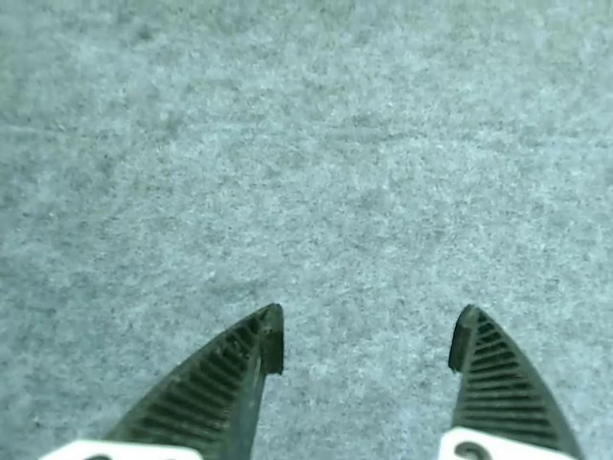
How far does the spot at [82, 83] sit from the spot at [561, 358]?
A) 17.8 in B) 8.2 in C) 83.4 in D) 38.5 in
B) 8.2 in
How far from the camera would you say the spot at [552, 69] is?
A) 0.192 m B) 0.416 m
A) 0.192 m
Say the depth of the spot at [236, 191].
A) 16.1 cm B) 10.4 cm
A) 16.1 cm
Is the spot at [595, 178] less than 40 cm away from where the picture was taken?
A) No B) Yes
B) Yes
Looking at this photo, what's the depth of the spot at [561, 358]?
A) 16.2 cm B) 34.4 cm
A) 16.2 cm
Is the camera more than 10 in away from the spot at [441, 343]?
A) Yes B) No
B) No
